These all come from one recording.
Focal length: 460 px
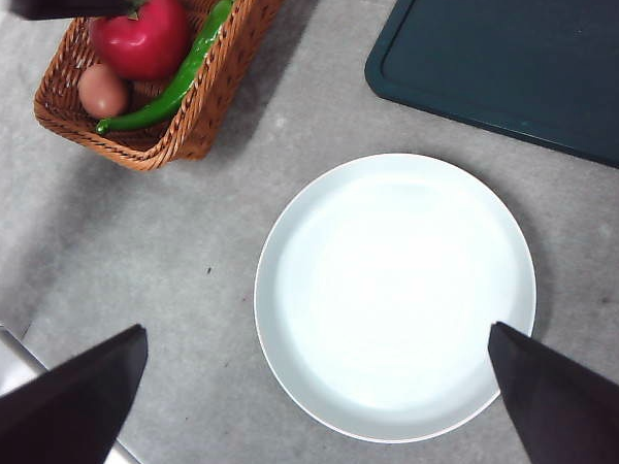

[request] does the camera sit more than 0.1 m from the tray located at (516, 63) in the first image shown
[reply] Yes.
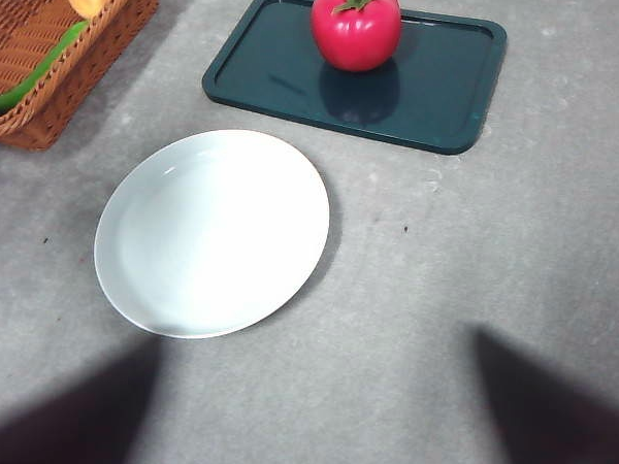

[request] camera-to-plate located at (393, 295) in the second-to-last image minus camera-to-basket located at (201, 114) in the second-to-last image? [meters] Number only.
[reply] -0.068
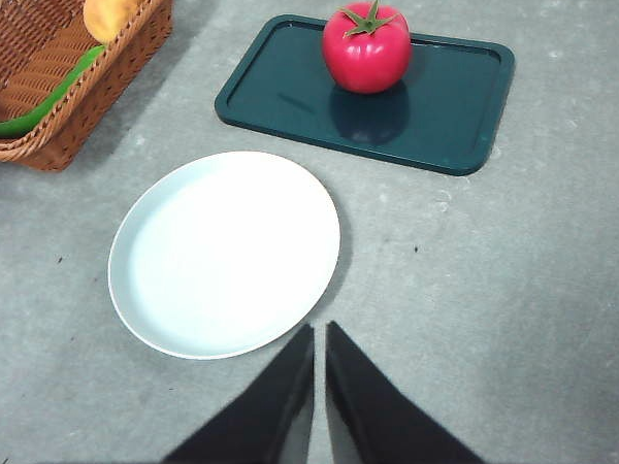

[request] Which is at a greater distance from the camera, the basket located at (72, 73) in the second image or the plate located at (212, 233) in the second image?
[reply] basket
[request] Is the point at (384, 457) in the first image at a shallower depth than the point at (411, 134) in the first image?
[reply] Yes.
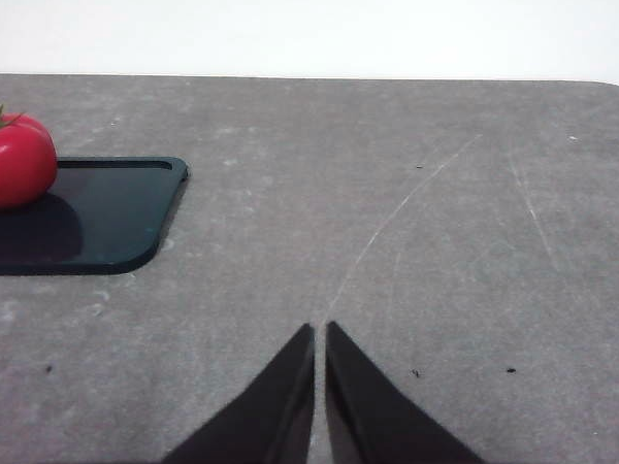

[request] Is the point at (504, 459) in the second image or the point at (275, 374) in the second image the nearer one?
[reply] point at (504, 459) in the second image
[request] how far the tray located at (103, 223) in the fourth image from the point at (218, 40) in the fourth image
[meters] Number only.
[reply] 0.397
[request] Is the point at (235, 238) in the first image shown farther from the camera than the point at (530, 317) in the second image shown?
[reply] Yes.
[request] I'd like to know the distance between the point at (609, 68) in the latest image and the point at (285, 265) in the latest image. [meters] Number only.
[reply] 0.636
